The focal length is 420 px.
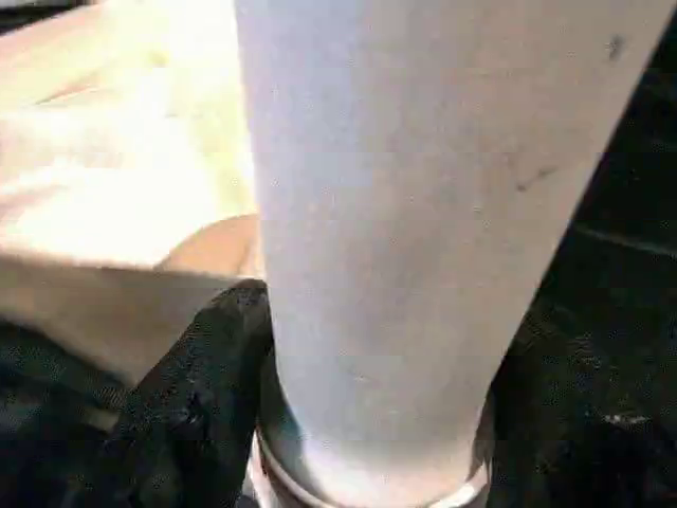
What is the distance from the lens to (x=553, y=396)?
0.226 ft

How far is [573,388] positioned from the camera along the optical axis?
0.220ft

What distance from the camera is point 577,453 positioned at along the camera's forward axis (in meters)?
0.064
